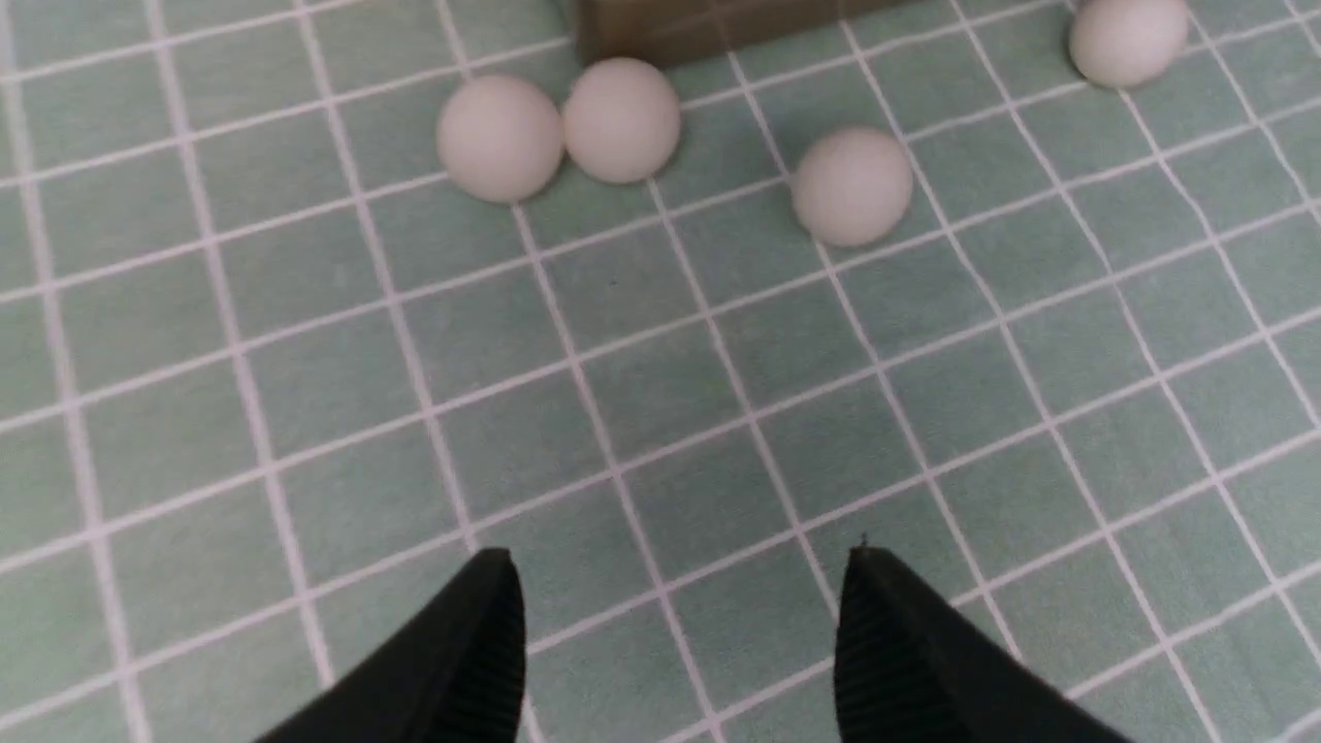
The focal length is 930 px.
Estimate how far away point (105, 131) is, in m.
0.310
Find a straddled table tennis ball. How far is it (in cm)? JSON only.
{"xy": [497, 130], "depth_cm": 29.0}
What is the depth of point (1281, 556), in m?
0.312
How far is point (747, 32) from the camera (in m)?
0.333
